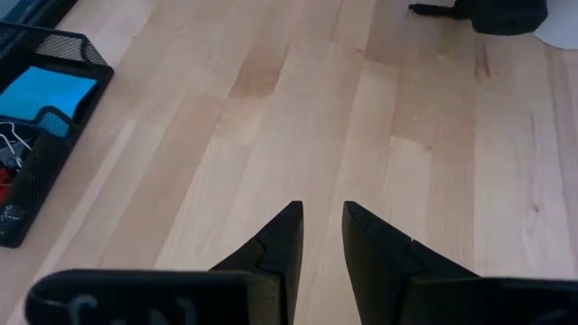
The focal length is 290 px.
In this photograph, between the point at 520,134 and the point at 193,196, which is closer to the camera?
the point at 193,196

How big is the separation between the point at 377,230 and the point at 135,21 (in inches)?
16.59

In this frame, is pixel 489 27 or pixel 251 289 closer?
pixel 251 289

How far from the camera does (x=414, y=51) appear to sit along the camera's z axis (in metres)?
0.380

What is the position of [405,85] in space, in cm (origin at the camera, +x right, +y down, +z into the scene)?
(13.8, -9.8, 35.4)

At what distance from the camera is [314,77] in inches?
13.85

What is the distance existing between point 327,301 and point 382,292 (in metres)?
0.207

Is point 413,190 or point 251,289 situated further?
point 413,190

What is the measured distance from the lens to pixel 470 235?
0.927ft

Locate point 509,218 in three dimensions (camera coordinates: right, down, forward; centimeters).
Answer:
(22.0, 5.3, 29.2)

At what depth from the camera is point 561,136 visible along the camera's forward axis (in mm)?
336

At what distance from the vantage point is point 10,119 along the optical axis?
0.837 feet

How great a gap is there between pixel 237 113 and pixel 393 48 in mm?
222

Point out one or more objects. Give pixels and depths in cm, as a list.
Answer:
- organizer [45,144]: 26.3 cm

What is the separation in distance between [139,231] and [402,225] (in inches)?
9.77

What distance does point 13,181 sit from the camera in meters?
0.242

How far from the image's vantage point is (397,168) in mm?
308

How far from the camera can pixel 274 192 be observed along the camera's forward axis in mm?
290
